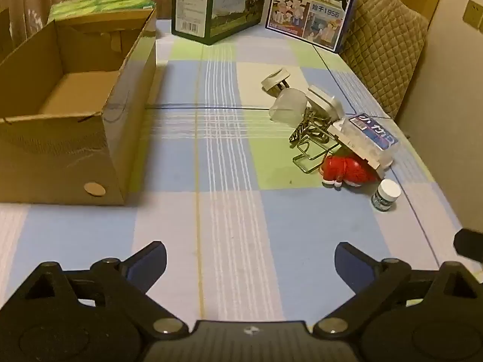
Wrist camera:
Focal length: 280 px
Estimate the width of the red toy: is it below 8 cm?
Answer:
yes
Does the red toy need to be pushed right or left to be horizontally centred in the photo?
Answer:
left
